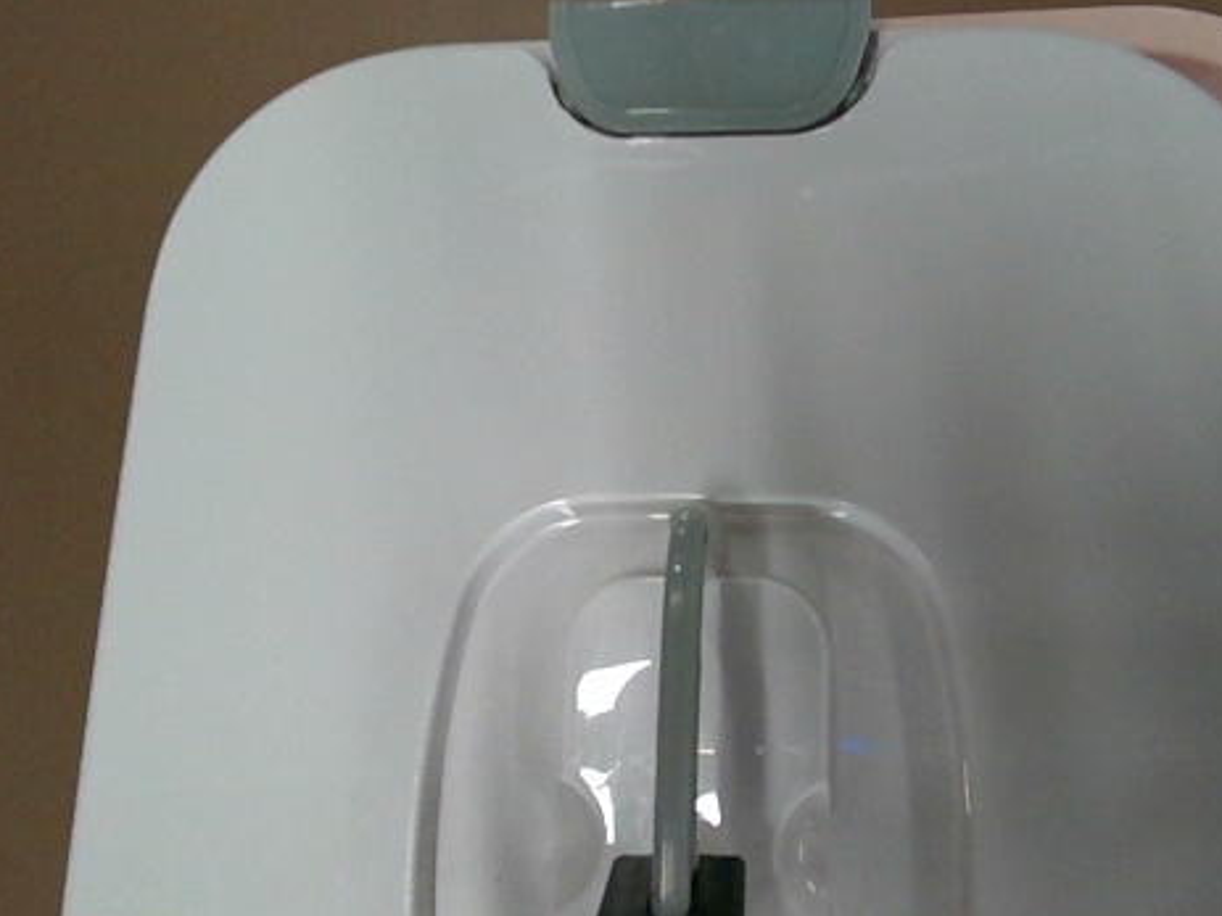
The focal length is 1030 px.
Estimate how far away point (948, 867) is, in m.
0.18
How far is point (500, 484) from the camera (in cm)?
20.4
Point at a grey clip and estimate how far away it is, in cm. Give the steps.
Location: (674, 62)
Edge pixels: (559, 69), (867, 58)
Apparent size = √((867 − 559)² + (69 − 58)²) = 308 px
True size ≈ 6.1 cm
Distance from the camera = focal length × true size ÷ apparent size = 1030 × 6.1 ÷ 308 = 20.4 cm
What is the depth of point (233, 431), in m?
0.20
